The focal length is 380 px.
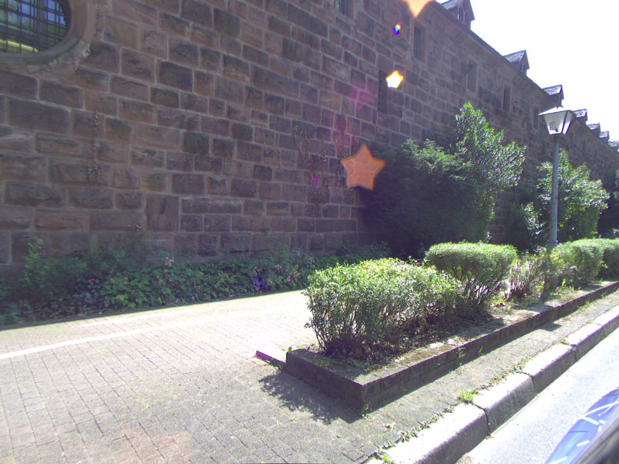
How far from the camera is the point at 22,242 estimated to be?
560 centimetres

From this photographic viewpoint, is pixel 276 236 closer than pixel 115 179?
No

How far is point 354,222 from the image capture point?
11.3 metres

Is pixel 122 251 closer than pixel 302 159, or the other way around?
pixel 122 251

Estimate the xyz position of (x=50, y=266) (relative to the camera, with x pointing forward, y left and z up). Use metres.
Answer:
(5.43, 3.81, -0.50)

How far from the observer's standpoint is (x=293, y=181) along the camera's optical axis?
9.60 metres

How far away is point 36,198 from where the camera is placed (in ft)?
18.7

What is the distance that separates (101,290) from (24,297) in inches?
38.3

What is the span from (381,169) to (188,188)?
5.70 m

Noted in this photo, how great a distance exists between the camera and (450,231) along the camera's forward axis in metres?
11.9

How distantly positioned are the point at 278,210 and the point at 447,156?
5310mm

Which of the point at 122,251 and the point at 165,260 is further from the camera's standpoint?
the point at 165,260

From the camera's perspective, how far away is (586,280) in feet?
27.5

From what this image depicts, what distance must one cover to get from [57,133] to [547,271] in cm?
811

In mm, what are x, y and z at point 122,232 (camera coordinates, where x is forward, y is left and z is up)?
(6665, 3342, -15)

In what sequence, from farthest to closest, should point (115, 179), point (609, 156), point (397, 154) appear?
point (609, 156) → point (397, 154) → point (115, 179)

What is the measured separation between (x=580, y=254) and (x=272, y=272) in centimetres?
634

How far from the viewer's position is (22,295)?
16.5 ft

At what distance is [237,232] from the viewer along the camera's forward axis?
8.40 meters

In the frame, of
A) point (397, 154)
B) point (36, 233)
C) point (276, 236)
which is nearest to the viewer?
point (36, 233)

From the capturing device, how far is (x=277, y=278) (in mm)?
7307

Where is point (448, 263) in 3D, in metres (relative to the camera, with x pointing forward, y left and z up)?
(5.08, -1.78, -0.39)

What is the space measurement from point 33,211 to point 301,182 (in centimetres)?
582
